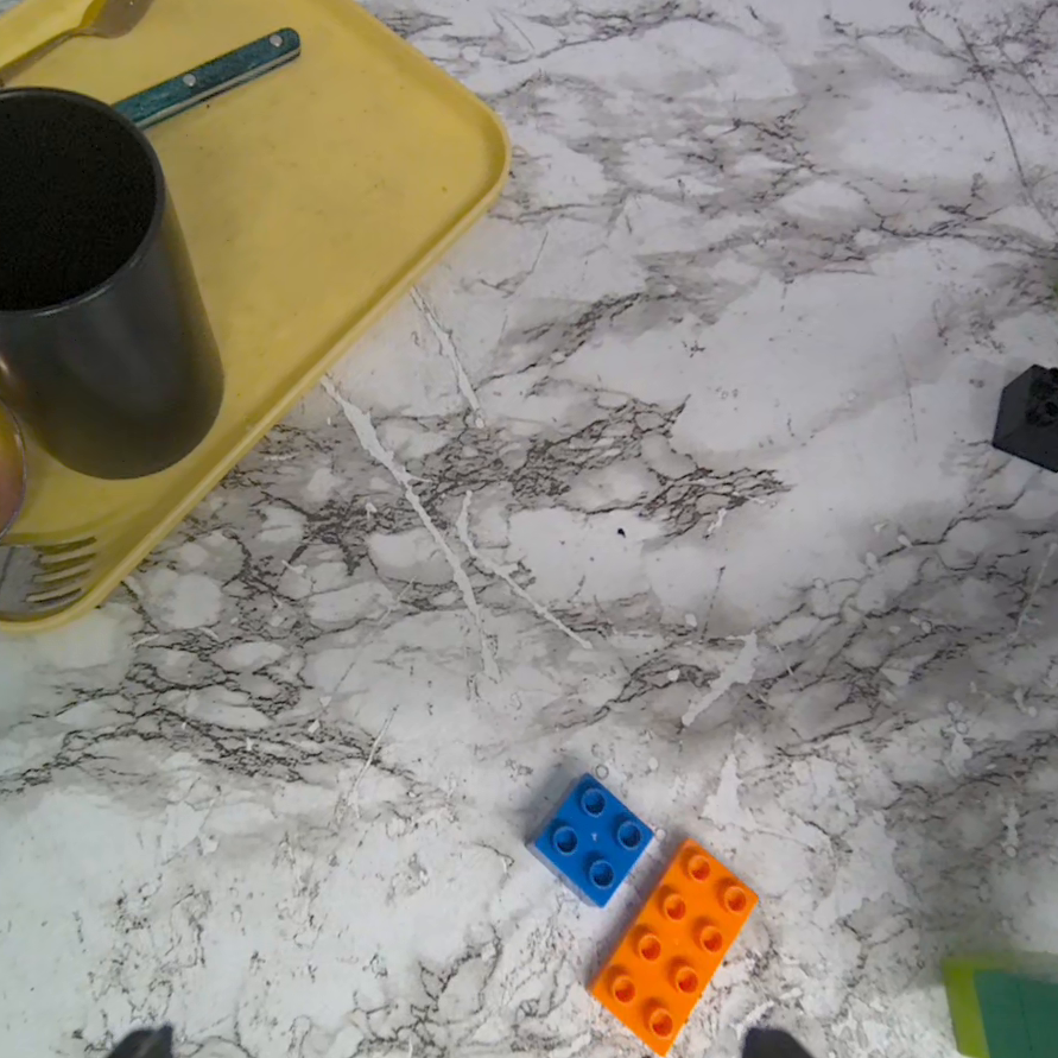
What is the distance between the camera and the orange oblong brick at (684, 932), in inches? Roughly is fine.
Approximately 11 in
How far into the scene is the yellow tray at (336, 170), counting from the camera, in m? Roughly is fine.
Approximately 0.35 m
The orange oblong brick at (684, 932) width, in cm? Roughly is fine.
Approximately 3 cm
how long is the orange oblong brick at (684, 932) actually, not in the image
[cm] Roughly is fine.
Approximately 6 cm
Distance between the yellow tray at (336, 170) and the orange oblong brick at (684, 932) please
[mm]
Approximately 325 mm
